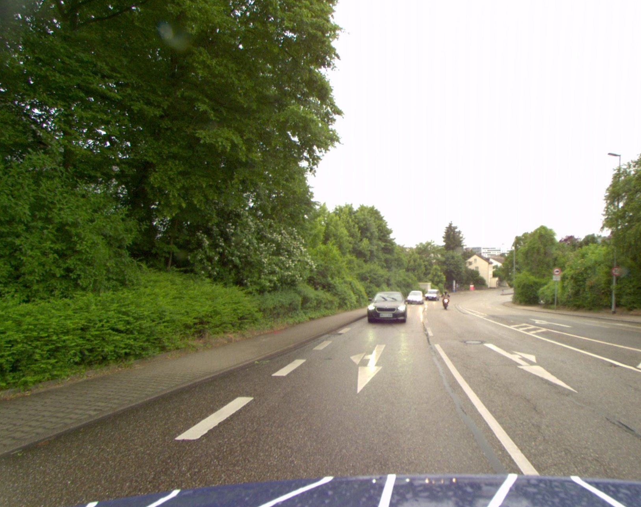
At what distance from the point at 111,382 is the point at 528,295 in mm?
45107

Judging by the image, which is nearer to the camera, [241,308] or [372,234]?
[241,308]

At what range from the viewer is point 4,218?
7.01 m

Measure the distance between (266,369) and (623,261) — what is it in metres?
23.0

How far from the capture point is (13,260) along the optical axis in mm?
7146

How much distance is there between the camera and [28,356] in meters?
6.11

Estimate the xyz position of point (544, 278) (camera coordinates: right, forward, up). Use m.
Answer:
(29.46, 42.11, -3.00)

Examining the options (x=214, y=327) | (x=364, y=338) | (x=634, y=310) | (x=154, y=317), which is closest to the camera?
(x=154, y=317)

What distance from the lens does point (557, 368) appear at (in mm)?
6814

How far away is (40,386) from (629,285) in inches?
1040

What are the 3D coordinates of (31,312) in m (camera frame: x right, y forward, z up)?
(-4.61, 6.92, -1.04)

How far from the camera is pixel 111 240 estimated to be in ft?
27.8

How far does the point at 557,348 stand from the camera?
29.9 feet

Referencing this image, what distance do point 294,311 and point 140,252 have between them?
234 inches

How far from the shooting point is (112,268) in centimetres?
908

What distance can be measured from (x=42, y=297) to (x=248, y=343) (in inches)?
196

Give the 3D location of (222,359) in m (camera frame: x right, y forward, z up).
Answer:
(-2.20, 8.84, -2.53)

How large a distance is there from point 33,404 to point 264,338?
6.58 metres

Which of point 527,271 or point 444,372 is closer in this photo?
point 444,372

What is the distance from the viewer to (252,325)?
12389mm

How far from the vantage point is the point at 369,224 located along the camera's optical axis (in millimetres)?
51361

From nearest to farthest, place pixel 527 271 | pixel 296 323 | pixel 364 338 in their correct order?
pixel 364 338, pixel 296 323, pixel 527 271

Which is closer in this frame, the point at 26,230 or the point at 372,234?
the point at 26,230
